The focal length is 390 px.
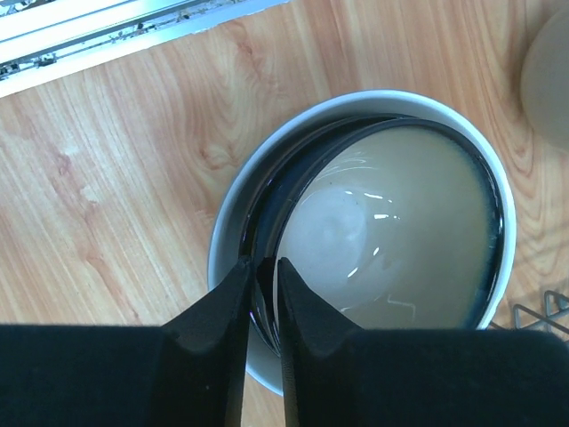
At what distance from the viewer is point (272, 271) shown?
0.15m

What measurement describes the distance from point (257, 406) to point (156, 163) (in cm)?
17.7

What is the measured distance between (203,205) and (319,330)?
161mm

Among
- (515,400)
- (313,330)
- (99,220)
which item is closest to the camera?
(515,400)

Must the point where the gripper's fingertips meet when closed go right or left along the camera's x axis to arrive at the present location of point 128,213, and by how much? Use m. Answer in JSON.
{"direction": "left", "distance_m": 0.081}

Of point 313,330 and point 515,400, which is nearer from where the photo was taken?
point 515,400

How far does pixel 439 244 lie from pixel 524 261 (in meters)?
0.14

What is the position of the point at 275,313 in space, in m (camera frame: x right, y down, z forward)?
(-0.004, 0.040, 0.152)

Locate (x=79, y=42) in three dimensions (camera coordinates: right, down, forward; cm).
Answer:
(-11.5, -9.6, 20.8)

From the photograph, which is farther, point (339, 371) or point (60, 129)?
point (60, 129)

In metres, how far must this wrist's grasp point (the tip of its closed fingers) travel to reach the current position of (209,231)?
0.09

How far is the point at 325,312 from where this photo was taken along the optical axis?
3.59 inches

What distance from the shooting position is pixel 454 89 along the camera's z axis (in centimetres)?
25.5

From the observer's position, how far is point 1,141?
19.2 cm

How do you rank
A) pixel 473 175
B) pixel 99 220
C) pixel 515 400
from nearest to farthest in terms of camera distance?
pixel 515 400 < pixel 473 175 < pixel 99 220

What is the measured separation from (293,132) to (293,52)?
0.287ft

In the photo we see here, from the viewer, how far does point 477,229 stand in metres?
0.20

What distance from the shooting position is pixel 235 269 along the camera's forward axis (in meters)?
0.13

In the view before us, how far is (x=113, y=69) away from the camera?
0.20 m

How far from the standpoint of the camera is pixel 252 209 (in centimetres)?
16.0

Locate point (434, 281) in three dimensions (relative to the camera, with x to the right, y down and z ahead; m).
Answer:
(0.081, 0.037, 0.212)

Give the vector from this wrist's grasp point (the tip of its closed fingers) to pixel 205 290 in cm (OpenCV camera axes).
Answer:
(-4.1, 2.8, 8.9)

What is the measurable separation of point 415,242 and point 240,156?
0.11 m

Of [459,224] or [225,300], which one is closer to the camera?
[225,300]

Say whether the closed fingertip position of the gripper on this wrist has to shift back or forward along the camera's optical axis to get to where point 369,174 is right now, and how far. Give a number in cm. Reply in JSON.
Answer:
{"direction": "forward", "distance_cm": 5.7}

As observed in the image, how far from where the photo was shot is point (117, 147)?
0.684ft

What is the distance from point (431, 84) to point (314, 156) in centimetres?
13.9
